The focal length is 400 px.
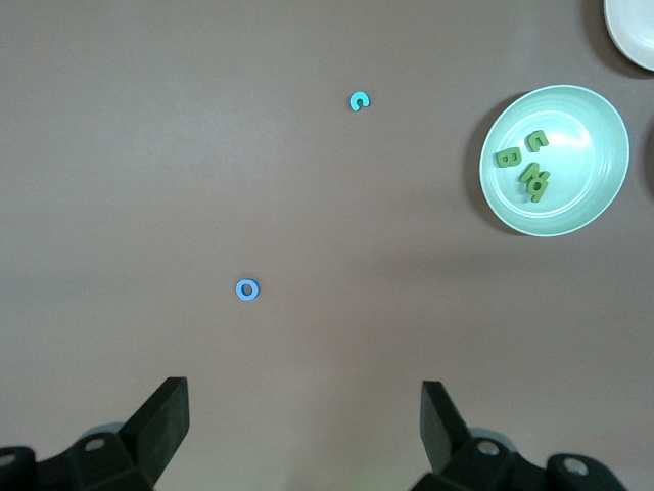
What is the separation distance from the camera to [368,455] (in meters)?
0.655

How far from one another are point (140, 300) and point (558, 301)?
63.4 cm

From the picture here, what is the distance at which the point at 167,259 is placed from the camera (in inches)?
23.12

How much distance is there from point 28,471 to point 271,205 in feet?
1.596

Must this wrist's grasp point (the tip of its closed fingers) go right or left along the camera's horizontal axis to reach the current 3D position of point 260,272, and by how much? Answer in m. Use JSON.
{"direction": "left", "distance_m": 0.094}

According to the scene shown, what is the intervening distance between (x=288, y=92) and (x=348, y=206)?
175 millimetres

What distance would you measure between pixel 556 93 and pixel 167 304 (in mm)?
621

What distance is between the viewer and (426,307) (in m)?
0.599

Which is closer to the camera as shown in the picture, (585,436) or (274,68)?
(274,68)

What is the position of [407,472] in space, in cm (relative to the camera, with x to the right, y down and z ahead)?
(12.9, 37.3, 66.1)

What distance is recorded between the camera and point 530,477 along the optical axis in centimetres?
10.0

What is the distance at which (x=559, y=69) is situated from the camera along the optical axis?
525mm

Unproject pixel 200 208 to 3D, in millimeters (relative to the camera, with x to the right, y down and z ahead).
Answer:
(-187, -60, 570)

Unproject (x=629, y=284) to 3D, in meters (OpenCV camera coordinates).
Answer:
(0.449, 0.052, 0.587)

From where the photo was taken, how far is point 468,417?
0.637m

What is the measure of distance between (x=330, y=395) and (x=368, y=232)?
0.882 ft

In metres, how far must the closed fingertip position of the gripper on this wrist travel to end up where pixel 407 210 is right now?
0.438

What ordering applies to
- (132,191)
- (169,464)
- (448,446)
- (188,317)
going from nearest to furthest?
(448,446), (132,191), (188,317), (169,464)

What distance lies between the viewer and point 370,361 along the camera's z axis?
0.619 m

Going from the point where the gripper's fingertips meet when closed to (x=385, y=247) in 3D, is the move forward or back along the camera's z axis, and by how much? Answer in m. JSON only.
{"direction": "forward", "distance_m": 0.416}

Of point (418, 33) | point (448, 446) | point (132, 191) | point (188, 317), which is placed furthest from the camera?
point (188, 317)

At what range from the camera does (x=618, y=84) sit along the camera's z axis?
52.8cm

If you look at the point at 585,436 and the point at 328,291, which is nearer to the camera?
the point at 328,291

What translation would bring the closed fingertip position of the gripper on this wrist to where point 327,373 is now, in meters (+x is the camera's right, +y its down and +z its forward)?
(0.006, 0.133, 0.460)

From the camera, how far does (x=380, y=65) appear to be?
1.729 ft

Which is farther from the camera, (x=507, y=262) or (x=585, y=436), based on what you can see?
(x=585, y=436)

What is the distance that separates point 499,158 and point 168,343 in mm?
560
